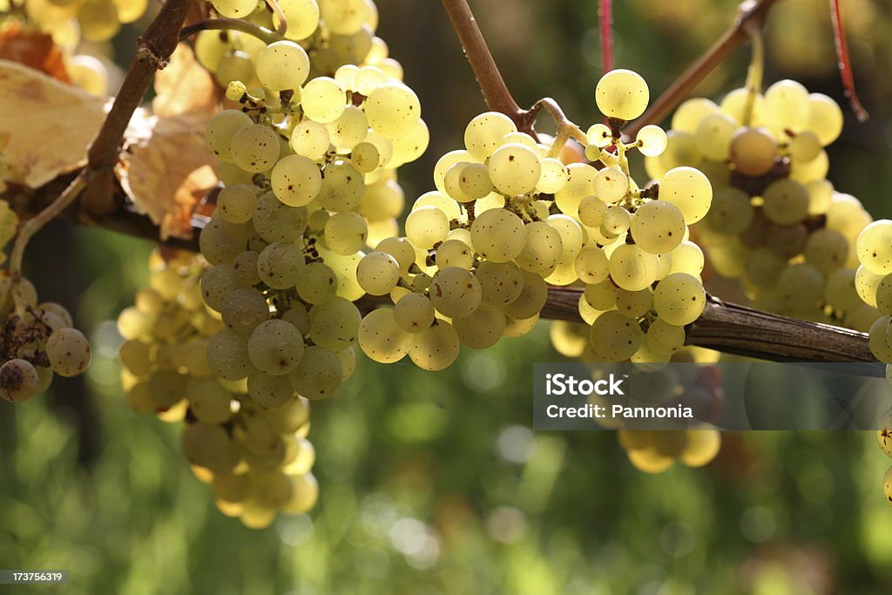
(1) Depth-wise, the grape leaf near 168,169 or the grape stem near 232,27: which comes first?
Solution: The grape stem, I think.
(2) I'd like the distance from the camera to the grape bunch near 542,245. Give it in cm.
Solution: Maybe 34.5 centimetres.
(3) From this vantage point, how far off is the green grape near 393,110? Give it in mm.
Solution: About 370 millimetres.
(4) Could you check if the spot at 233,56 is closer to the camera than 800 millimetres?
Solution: yes
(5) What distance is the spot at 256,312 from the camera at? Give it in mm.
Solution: It's 366 millimetres away.
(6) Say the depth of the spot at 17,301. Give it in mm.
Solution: Maybe 386 millimetres.
